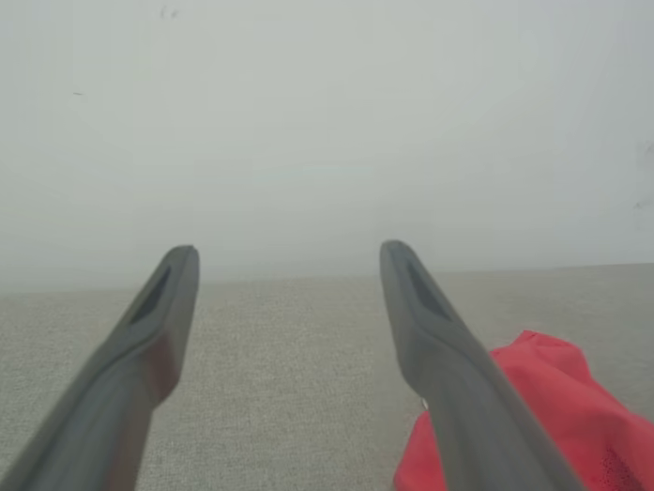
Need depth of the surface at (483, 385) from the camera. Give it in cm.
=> roughly 7.1 cm
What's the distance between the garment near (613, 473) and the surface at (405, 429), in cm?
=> roughly 13.0 cm
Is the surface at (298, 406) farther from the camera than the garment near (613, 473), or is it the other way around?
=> the surface at (298, 406)
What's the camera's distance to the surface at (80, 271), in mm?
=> roughly 592 mm
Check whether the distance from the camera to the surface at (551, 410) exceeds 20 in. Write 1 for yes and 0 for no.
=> 0
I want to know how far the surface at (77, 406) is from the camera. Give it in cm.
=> roughly 6.6 cm
